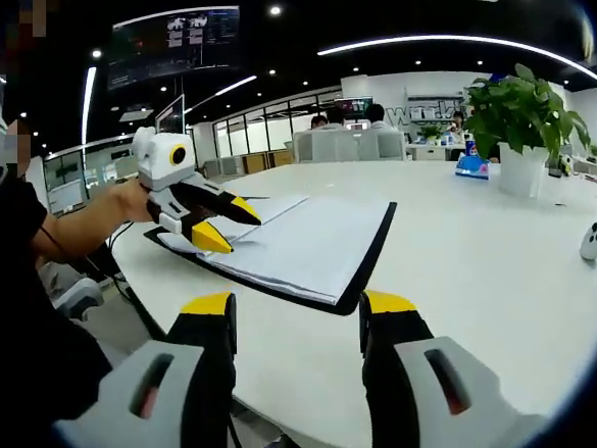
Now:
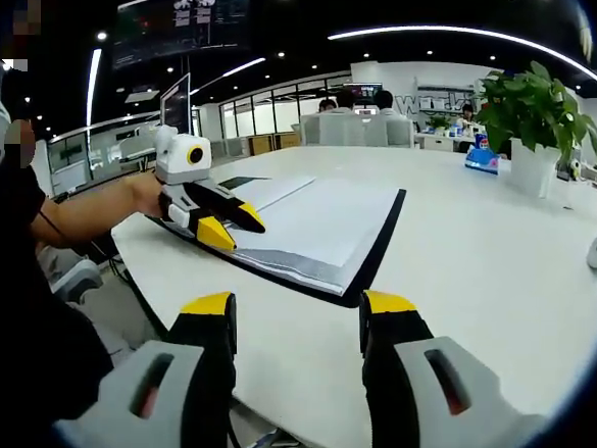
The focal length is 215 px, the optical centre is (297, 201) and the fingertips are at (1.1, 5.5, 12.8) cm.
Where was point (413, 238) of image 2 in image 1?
[403, 248]
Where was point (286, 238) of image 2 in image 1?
[282, 255]
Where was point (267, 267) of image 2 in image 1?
[265, 282]
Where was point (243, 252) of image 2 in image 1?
[241, 268]
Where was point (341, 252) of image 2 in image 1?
[334, 266]
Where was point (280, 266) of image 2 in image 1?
[276, 280]
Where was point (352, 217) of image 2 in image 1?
[344, 232]
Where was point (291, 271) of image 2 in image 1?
[287, 285]
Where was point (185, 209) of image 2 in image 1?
[176, 217]
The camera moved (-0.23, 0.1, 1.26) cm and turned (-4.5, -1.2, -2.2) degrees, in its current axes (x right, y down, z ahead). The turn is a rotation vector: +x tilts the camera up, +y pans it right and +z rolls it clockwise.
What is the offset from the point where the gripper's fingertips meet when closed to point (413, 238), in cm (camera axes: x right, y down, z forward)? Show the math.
In image 1: (403, 248)
Lens distortion: too large to triangulate
Estimated depth ≈ 22.7 cm
Right of the camera ≈ 13.9 cm
Down from the camera ≈ 4.4 cm
From the fingertips = (right, down, depth) - fingertips = (13.9, 4.4, 22.7) - (1.1, 5.5, 12.8) = (12.8, -1.1, 9.9) cm
Would closing now pinch that exact spot? no
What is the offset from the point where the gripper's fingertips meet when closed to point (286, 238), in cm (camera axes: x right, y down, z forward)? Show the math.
In image 1: (282, 255)
Lens distortion: small
With the camera's turn undone = (282, 255) rotated by (4.5, 1.2, 2.2) degrees = (285, 237)
Parallax in x = 285 - 286 = -1 px, too small to triangulate
Estimated depth ≈ 25.5 cm
Right of the camera = (x - centre x) × depth / focal length = (286 - 297) × 25.5 / 215 = -1.3 cm
Down from the camera = (y - centre y) × depth / focal length = (238 - 201) × 25.5 / 215 = 4.4 cm
From the fingertips = (right, down, depth) - fingertips = (-1.3, 4.4, 25.5) - (1.1, 5.5, 12.8) = (-2.4, -1.1, 12.7) cm
Would closing now pinch that exact spot? no
